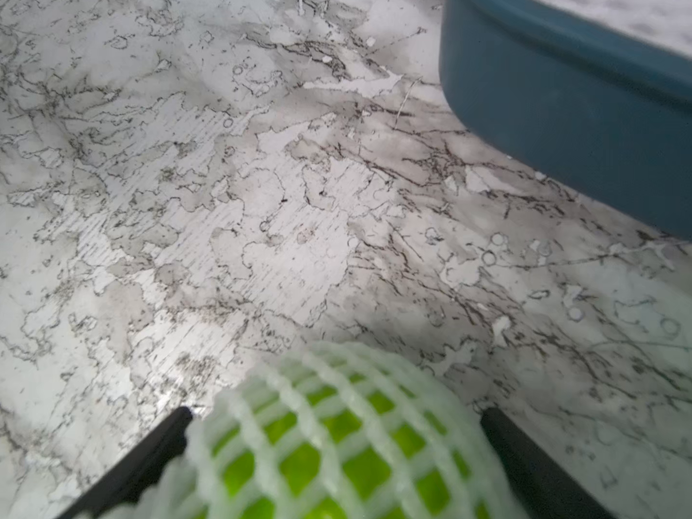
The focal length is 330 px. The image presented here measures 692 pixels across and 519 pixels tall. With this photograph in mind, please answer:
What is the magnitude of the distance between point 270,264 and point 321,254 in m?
0.023

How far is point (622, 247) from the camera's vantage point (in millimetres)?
125

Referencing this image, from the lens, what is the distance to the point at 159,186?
0.160 m

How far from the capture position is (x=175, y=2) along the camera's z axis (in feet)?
0.649

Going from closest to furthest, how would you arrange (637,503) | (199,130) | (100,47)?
(637,503), (199,130), (100,47)

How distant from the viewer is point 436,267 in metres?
0.132

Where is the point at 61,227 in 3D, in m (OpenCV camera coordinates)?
(-0.143, -0.015, 0.161)

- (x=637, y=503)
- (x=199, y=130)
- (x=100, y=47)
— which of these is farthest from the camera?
(x=100, y=47)

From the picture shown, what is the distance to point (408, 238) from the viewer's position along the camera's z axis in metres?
0.137

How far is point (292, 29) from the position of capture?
17.9cm

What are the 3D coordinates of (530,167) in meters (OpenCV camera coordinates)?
(0.076, -0.036, 0.134)

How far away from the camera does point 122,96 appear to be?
181 mm

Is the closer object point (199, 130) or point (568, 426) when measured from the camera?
point (568, 426)

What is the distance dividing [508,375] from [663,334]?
0.054 metres

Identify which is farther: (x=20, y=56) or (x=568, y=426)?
(x=20, y=56)

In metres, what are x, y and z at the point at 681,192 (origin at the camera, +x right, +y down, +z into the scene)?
(0.102, -0.019, 0.099)

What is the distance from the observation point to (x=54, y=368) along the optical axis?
141mm

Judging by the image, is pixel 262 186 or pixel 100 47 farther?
pixel 100 47

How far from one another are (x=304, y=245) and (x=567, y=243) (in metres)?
0.106

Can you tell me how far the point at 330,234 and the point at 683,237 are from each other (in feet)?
0.426

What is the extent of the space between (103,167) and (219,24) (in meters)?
0.102

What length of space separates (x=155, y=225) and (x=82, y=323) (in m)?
0.051

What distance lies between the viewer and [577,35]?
76mm
